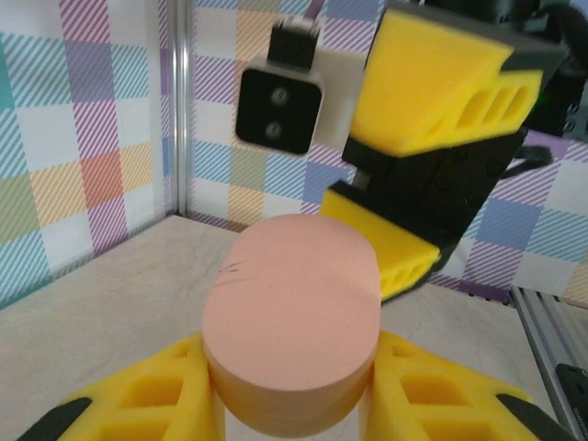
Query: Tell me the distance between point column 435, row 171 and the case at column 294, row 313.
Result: roughly 0.116 metres
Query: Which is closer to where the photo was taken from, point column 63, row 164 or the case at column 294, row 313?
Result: the case at column 294, row 313
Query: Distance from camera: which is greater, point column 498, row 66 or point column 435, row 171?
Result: point column 435, row 171
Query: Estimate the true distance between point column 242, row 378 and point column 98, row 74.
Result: roughly 0.660 metres
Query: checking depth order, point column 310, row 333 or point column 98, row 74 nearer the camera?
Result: point column 310, row 333
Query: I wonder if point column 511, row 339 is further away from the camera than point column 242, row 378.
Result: yes
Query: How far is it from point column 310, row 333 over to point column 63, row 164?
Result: roughly 0.613 metres
